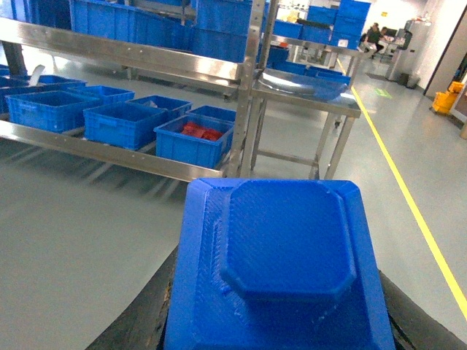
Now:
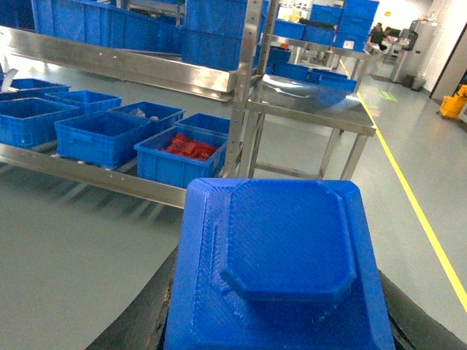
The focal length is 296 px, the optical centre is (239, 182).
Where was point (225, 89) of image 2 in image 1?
[233, 77]
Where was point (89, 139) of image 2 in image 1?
[113, 124]
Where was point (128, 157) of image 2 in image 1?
[147, 140]
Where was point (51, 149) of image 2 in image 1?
[79, 134]
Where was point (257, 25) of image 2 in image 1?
[259, 24]
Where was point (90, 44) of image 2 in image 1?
[119, 41]
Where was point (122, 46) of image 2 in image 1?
[145, 43]
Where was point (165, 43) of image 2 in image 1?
[177, 41]
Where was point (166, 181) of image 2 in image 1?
[181, 159]
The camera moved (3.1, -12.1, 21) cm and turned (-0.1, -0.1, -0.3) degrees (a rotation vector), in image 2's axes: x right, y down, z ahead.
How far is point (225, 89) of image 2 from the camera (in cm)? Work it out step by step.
In image 1: (233, 77)
Lens distortion: small
Without the rotation = (233, 77) rotated by (0.1, 0.1, 0.3) degrees = (234, 76)
Disparity in y = 76 - 89 = -13 px
Pixels from centre = 76 - 182 = -106 px
Depth = (focal length × move down - pixels from centre × move ahead) / disparity = (296 × (-12.1) - (-106) × 21) / (-13) = (-3581.6 - (-2226)) / (-13) = -1355.6 / (-13) = 104.3 cm
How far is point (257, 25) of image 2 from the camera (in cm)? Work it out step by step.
In image 1: (259, 24)
Lens distortion: small
Without the rotation = (259, 24) rotated by (0.1, 0.1, 0.3) degrees = (260, 23)
Disparity in x = 260 - 257 = 3 px, too small to triangulate
Depth ≈ 104.3 cm
